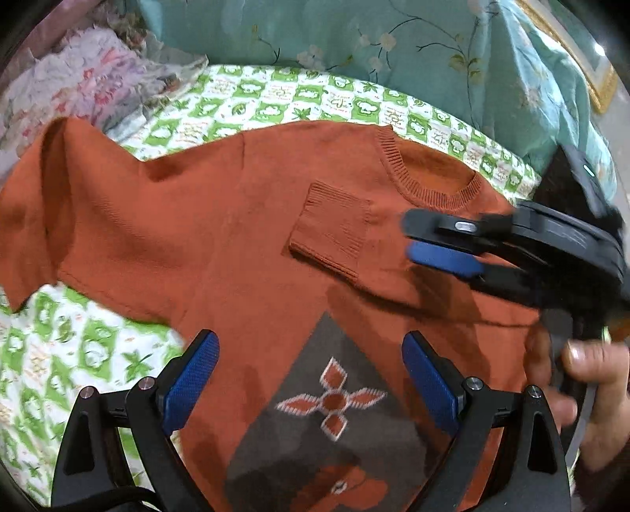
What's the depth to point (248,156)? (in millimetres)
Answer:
Roughly 218 mm from the viewpoint.
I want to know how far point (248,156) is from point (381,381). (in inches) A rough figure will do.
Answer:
I'd say 9 in.
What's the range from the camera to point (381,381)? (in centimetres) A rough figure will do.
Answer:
16 cm.
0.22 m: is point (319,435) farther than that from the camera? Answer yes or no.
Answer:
No
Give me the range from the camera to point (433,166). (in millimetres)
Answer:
Roughly 261 mm from the viewpoint.
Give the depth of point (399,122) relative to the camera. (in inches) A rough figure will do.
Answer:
11 in from the camera.
